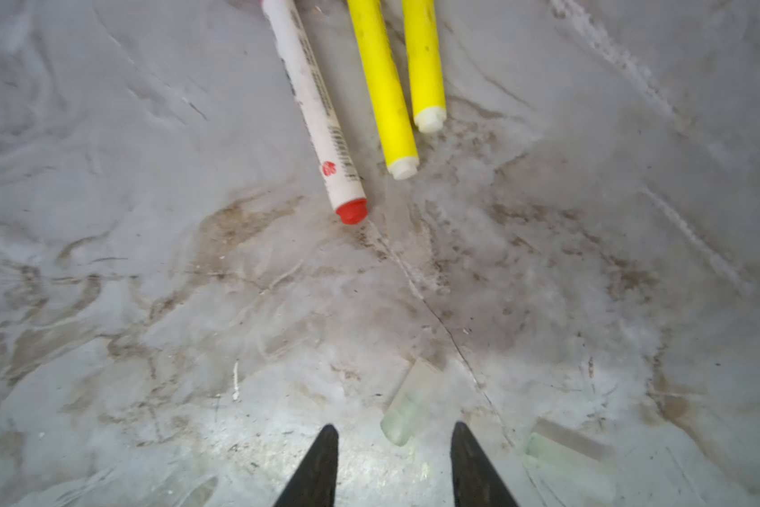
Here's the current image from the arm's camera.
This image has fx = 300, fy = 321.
Does the ray from the fingers go within 0.03 m of the red cap?
1: Yes
2: No
-> 2
What's the forward offset of the red cap from the fingertips along the tool axis?
1: 0.074 m
2: 0.159 m
-> 1
Along the approach direction, how far is the yellow pen at (372, 40) past the fingertips?
1: 0.032 m
2: 0.058 m
3: 0.106 m
-> 3
In the left-right direction, how far is the yellow pen at (372, 40) from the fingers? [meters]
-> 0.008 m left
